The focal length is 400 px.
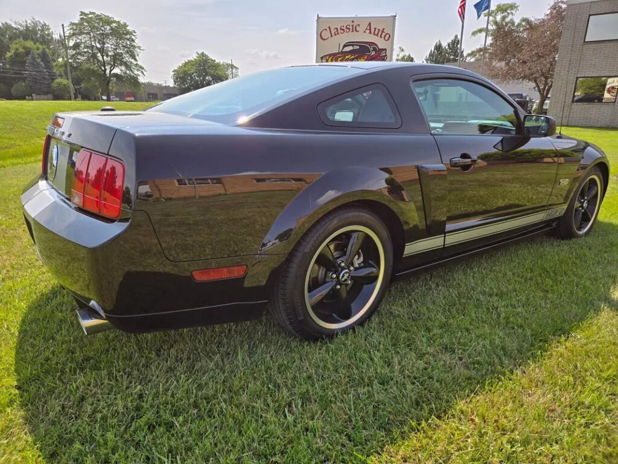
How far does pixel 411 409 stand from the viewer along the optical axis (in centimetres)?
165

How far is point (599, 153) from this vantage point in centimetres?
362

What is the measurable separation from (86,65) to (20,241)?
61.3 m

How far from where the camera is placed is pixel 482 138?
2619mm

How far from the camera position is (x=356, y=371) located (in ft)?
6.08

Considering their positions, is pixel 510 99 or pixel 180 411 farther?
pixel 510 99

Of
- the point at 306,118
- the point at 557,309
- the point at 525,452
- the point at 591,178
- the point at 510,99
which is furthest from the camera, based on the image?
the point at 591,178

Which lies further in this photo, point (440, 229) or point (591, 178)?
point (591, 178)

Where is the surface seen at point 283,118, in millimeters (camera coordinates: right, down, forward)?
(-119, -525, 1877)

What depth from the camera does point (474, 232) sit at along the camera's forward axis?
2680mm

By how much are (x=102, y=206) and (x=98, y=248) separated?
0.17 meters

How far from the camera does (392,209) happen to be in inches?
85.0

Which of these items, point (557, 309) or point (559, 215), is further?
point (559, 215)

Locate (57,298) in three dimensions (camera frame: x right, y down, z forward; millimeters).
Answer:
(-1509, 400, 2428)

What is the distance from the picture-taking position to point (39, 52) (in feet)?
242

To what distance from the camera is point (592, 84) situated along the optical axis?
20703 millimetres

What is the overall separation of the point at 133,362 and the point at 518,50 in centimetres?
3124

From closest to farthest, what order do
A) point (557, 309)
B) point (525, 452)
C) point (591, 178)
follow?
point (525, 452)
point (557, 309)
point (591, 178)

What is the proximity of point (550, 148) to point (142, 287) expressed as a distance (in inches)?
119

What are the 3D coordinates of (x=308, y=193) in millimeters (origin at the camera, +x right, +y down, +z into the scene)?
(-1, -173, 1821)

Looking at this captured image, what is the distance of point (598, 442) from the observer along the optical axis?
152 cm

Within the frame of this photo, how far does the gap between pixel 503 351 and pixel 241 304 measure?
132 cm

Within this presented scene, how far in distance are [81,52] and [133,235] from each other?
6510 centimetres
